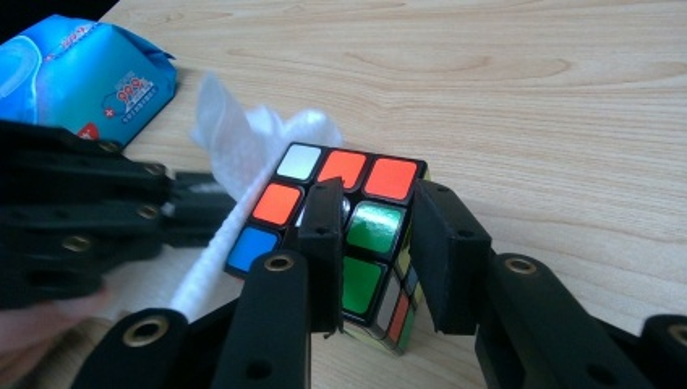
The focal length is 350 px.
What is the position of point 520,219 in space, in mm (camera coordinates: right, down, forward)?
(77, 11, 153)

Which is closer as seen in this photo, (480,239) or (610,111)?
(480,239)

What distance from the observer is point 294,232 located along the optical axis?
3.76 inches

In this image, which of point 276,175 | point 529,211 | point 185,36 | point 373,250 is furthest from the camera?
point 185,36

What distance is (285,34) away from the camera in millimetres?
292

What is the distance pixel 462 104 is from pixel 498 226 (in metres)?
0.076

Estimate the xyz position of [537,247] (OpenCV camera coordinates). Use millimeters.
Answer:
(80, 22, 144)

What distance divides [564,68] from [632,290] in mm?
120

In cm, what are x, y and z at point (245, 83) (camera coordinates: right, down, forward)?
(-7.5, -8.6, 27.2)

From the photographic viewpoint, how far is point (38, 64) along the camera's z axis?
236 mm

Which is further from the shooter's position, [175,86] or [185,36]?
[185,36]

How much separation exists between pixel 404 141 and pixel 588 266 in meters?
0.103

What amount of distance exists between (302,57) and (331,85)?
4.7cm

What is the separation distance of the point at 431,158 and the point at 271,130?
0.304 feet

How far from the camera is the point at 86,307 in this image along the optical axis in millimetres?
119

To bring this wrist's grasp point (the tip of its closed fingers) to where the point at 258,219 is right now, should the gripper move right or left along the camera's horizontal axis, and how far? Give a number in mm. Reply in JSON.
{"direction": "left", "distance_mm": 34}

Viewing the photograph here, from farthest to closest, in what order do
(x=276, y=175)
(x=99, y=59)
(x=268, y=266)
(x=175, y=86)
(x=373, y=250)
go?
(x=175, y=86)
(x=99, y=59)
(x=276, y=175)
(x=373, y=250)
(x=268, y=266)

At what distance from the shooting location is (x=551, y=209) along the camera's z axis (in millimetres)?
151

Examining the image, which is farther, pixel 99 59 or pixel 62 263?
pixel 99 59

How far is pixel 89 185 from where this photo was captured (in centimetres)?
12.9

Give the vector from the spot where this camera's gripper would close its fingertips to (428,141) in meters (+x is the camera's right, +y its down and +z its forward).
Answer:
(0.037, -0.035, 0.077)

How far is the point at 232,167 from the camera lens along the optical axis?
0.363 ft

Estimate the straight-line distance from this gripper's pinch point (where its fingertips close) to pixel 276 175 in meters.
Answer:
0.033

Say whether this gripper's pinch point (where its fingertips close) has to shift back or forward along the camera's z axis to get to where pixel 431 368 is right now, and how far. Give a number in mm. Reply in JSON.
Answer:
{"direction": "forward", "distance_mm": 20}

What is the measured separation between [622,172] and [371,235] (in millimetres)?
127

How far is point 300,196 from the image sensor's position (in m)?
0.106

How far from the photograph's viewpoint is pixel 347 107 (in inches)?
8.76
